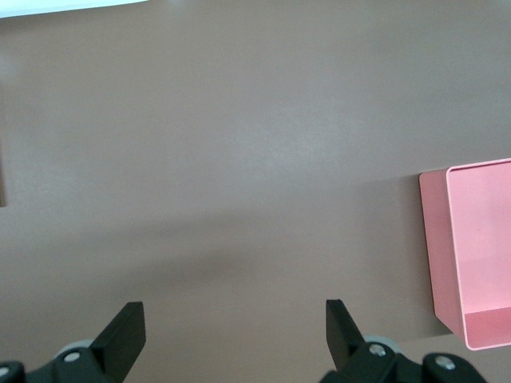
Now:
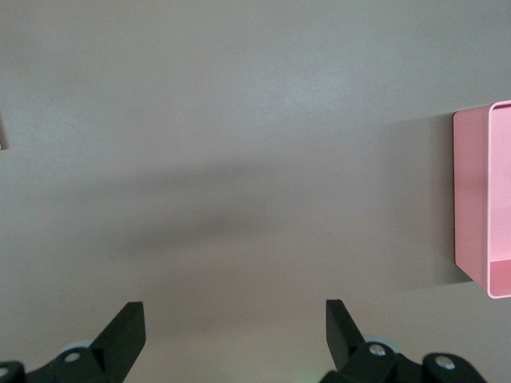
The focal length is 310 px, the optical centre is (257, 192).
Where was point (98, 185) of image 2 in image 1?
[91, 241]
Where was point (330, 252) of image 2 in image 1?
[314, 305]
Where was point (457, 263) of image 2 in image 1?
[436, 315]
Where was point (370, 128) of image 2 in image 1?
[346, 188]
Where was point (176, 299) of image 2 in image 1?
[162, 357]
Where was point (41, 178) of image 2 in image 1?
[35, 234]
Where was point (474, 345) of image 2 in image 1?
out of view
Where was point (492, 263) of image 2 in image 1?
[466, 315]
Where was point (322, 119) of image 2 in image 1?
[303, 179]
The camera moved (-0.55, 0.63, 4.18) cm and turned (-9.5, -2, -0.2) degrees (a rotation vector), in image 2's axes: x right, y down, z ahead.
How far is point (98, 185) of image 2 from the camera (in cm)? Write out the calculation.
Match in image 1: (91, 241)
Lens distortion: small
Without the rotation = (91, 241) rotated by (9.5, 2, 0.2) degrees = (106, 188)
Shift in x = 106 - 98 = 8 px, too small to triangulate
Depth ≈ 57.5 cm
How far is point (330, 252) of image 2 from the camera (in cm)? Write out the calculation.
Match in image 1: (314, 305)
Lens distortion: small
Without the rotation = (314, 305) rotated by (9.5, 2, 0.2) degrees = (322, 250)
Shift in x = 322 - 330 = -8 px, too small to triangulate
Depth ≈ 60.1 cm
